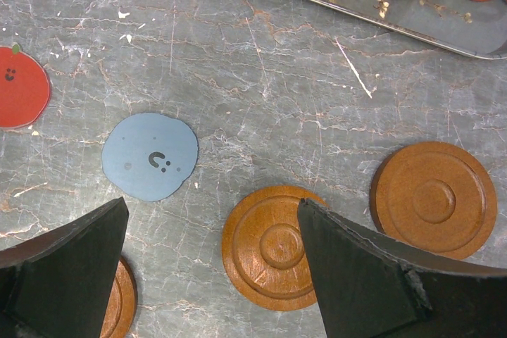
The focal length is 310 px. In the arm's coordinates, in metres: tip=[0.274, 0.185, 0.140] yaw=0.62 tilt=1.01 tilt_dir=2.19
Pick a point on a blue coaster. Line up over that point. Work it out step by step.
Blue coaster: at (151, 146)
Spot straight below the gripper: (213, 205)
Gap right in the picture ≈ -0.059 m
Gap up in the picture ≈ 0.055 m
Picture right, in the arm's axes = (cos(yaw), sin(yaw)) = (cos(0.62), sin(0.62)) = (0.814, 0.581)
Picture up, in the arm's axes = (-sin(yaw), cos(yaw)) = (-0.581, 0.814)
Move = gap right × picture right + gap up × picture up = -0.059 × (0.814, 0.581) + 0.055 × (-0.581, 0.814) = (-0.080, 0.010) m
Goal = tip + move = (0.274, 0.185) + (-0.080, 0.010) = (0.194, 0.195) m
Length of the move = √((-0.080)² + 0.010²) = 0.081 m
Lined up before the move (within 0.02 m)? 0.081 ≥ 0.02, so no
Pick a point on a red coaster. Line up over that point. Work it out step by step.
Red coaster: at (5, 82)
Spot straight below the gripper: (213, 205)
Gap right in the picture ≈ -0.201 m
Gap up in the picture ≈ 0.119 m
Picture right, in the arm's axes = (cos(yaw), sin(yaw)) = (cos(0.62), sin(0.62)) = (0.814, 0.581)
Picture up, in the arm's axes = (-sin(yaw), cos(yaw)) = (-0.581, 0.814)
Move = gap right × picture right + gap up × picture up = -0.201 × (0.814, 0.581) + 0.119 × (-0.581, 0.814) = (-0.233, -0.020) m
Goal = tip + move = (0.274, 0.185) + (-0.233, -0.020) = (0.041, 0.165) m
Length of the move = √((-0.233)² + (-0.020)²) = 0.234 m
Lined up before the move (within 0.02 m)? 0.234 ≥ 0.02, so no
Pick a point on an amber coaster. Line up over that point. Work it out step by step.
Amber coaster: at (122, 306)
Spot straight below the gripper: (213, 205)
Gap right in the picture ≈ -0.080 m
Gap up in the picture ≈ -0.088 m
Picture right, in the arm's axes = (cos(yaw), sin(yaw)) = (cos(0.62), sin(0.62)) = (0.814, 0.581)
Picture up, in the arm's axes = (-sin(yaw), cos(yaw)) = (-0.581, 0.814)
Move = gap right × picture right + gap up × picture up = -0.080 × (0.814, 0.581) + (-0.088) × (-0.581, 0.814) = (-0.014, -0.118) m
Goal = tip + move = (0.274, 0.185) + (-0.014, -0.118) = (0.260, 0.067) m
Length of the move = √((-0.014)² + (-0.118)²) = 0.119 m
Lined up before the move (within 0.02 m)? 0.119 ≥ 0.02, so no
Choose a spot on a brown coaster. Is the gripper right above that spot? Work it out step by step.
Brown coaster: at (432, 193)
Spot straight below the gripper: (213, 205)
Gap right in the picture ≈ 0.199 m
Gap up in the picture ≈ 0.009 m
Picture right, in the arm's axes = (cos(yaw), sin(yaw)) = (cos(0.62), sin(0.62)) = (0.814, 0.581)
Picture up, in the arm's axes = (-sin(yaw), cos(yaw)) = (-0.581, 0.814)
Move = gap right × picture right + gap up × picture up = 0.199 × (0.814, 0.581) + 0.009 × (-0.581, 0.814) = (0.157, 0.123) m
Goal = tip + move = (0.274, 0.185) + (0.157, 0.123) = (0.431, 0.308) m
Length of the move = √(0.157² + 0.123²) = 0.199 m
Lined up (within 0.02 m)? 0.199 ≥ 0.02, so no
